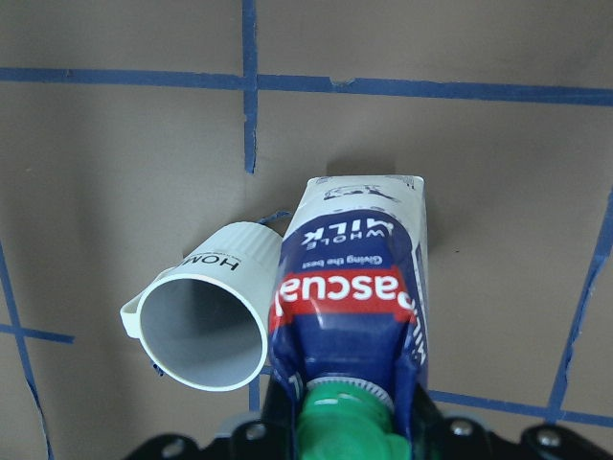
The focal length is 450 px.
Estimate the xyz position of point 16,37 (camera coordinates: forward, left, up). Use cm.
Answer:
(32.3, 21.3, 14.1)

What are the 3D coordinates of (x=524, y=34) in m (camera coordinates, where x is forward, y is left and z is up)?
(0.261, -0.127, 0.115)

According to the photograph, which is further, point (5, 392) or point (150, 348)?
point (5, 392)

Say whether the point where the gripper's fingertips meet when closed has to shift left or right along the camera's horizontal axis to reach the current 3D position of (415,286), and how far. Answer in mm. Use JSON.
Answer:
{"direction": "right", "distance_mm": 24}

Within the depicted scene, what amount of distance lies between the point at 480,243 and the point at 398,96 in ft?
0.382

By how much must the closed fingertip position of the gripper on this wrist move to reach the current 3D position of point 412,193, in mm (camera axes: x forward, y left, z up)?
(70, -42, 77)

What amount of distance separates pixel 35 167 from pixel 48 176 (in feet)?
0.041

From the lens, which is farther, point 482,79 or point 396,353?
point 482,79

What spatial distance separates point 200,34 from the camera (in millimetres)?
297

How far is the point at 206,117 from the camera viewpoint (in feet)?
1.039

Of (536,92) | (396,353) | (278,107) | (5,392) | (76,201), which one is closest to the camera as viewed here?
(396,353)

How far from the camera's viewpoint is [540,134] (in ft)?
0.913

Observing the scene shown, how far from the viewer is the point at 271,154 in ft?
1.040

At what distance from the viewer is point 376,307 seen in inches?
5.31

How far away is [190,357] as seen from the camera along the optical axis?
29.6cm

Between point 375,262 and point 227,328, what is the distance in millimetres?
212

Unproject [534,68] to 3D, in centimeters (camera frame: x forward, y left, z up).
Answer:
(26.6, -13.6, 9.7)

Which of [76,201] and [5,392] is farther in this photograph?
[5,392]

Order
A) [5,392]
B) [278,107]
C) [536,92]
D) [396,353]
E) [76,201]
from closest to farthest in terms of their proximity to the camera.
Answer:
[396,353]
[536,92]
[278,107]
[76,201]
[5,392]

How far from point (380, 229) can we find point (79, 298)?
0.338 metres

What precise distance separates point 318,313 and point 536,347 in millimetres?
263

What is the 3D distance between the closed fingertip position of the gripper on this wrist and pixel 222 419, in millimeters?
302

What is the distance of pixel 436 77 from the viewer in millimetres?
278

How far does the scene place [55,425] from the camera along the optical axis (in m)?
0.471

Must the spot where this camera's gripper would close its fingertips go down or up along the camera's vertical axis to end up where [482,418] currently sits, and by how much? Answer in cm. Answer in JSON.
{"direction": "down", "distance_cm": 9.6}

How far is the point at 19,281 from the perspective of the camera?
407 mm

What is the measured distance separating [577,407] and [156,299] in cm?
32.3
